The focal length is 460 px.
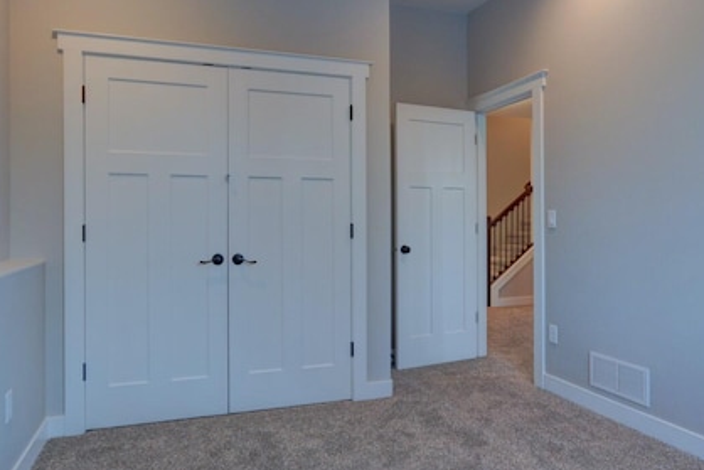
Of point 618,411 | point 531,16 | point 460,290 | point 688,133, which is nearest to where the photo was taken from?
point 688,133

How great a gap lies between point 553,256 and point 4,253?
10.9 ft

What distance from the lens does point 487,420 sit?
2813mm

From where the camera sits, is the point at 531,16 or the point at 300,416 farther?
the point at 531,16

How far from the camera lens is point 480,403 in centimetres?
306

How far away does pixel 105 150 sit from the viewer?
8.49ft

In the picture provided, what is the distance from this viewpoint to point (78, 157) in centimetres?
254

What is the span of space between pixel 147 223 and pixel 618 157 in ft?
9.22

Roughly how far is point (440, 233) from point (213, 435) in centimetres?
223

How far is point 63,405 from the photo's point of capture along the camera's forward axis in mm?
2605

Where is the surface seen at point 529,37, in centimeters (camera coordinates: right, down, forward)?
(132, -147, 337)

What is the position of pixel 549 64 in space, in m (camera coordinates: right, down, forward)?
(1.39, -1.20, 3.20)

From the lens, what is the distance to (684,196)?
7.94ft

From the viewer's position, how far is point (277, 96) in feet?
9.46

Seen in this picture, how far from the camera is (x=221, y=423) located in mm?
2742

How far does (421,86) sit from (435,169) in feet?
2.51

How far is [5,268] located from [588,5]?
3564mm

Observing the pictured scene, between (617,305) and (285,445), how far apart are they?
6.81 feet

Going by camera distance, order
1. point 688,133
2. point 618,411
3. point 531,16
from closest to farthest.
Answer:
1. point 688,133
2. point 618,411
3. point 531,16

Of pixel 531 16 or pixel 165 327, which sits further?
pixel 531 16

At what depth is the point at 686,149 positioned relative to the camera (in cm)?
240

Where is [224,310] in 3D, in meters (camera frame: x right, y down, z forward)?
(-0.78, 0.45, 2.85)

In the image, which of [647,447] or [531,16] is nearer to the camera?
[647,447]
